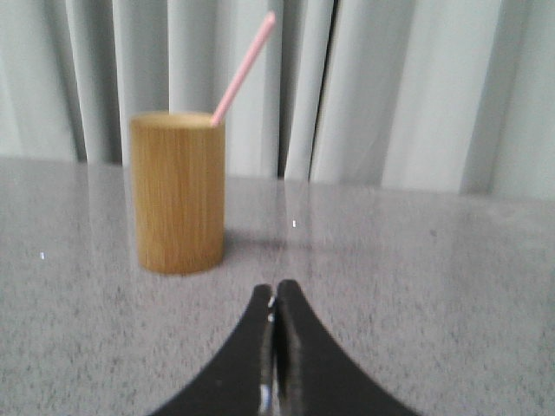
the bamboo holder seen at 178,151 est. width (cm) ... 8
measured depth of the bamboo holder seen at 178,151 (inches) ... 13
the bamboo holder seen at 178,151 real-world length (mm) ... 148
